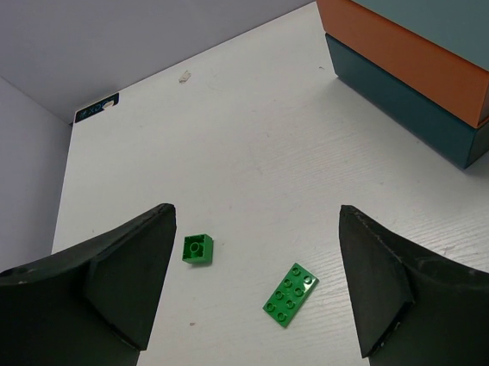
After turning this image 90 degrees to the left, is the top teal drawer at 479,10 in the top or bottom half?
top
Which way should I slide the crop box to centre the top teal drawer at 479,10, right or left?
right
